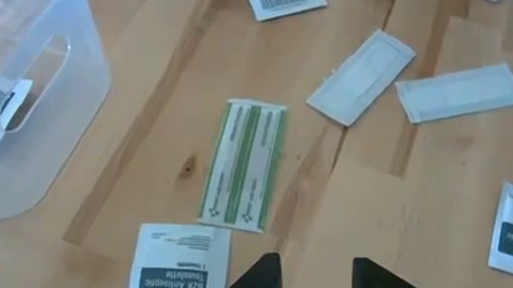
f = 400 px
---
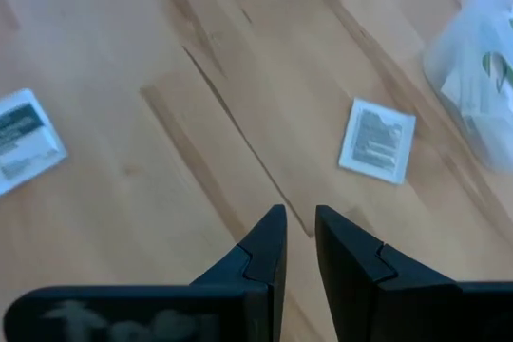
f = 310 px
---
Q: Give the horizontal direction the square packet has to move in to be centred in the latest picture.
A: Left
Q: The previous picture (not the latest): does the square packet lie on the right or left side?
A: Left
